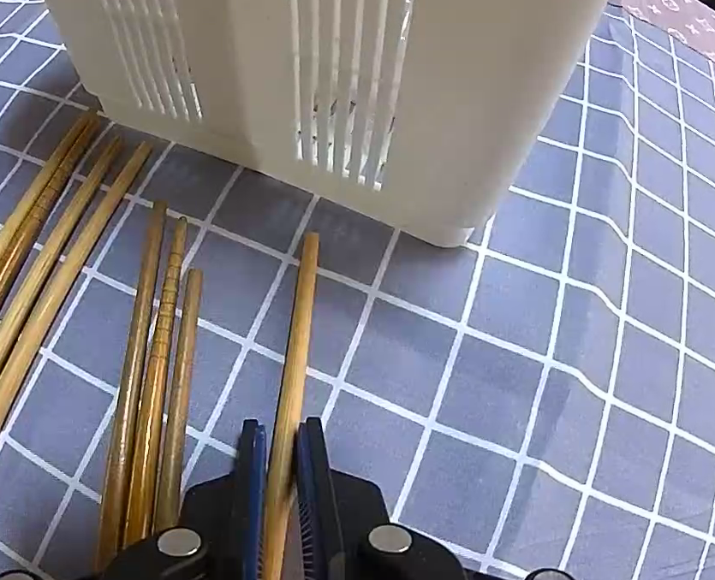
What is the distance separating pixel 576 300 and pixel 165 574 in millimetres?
132

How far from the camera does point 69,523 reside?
0.111 m

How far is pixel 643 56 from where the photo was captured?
211 mm

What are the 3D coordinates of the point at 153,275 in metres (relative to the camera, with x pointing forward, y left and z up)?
(0.141, 0.057, 0.005)

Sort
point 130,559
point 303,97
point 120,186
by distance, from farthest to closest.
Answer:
point 120,186 > point 303,97 > point 130,559

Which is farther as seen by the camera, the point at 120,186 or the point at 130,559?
the point at 120,186

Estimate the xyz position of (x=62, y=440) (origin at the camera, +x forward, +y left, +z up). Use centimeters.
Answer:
(11.9, 7.7, -4.0)

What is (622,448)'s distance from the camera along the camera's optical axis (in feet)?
0.439

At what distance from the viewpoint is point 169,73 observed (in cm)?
12.6

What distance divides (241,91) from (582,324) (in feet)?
0.377

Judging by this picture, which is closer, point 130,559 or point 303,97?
point 130,559

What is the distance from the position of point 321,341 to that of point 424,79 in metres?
0.072

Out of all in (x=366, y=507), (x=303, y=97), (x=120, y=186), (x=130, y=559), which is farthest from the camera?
(x=120, y=186)

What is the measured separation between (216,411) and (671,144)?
20.1 centimetres

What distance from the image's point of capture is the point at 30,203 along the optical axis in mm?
146

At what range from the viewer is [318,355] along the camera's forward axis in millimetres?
136

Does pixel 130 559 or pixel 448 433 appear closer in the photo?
pixel 130 559

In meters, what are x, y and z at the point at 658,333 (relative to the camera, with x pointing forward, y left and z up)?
(0.150, -0.098, -0.012)

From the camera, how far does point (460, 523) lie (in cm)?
12.2

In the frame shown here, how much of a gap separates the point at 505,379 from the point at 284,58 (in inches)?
3.85

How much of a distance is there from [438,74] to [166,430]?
0.104 metres

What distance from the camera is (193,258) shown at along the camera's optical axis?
144 millimetres

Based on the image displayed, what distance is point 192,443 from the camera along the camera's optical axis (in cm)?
12.4
